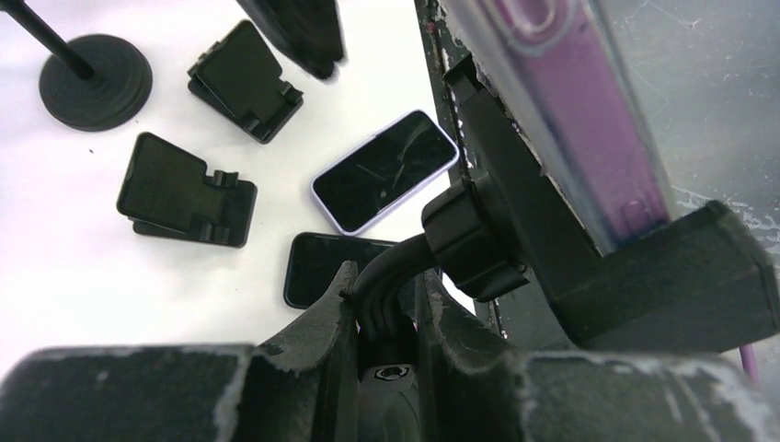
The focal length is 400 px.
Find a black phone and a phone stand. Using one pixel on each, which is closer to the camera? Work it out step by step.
Black phone: at (320, 250), depth ~ 39.4 cm
Phone stand: at (188, 206), depth ~ 34.7 cm
Compare the depths: 34.7 < 39.4
Closer: phone stand
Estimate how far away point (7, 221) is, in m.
0.40
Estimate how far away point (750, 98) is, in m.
0.45
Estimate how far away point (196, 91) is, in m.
0.43
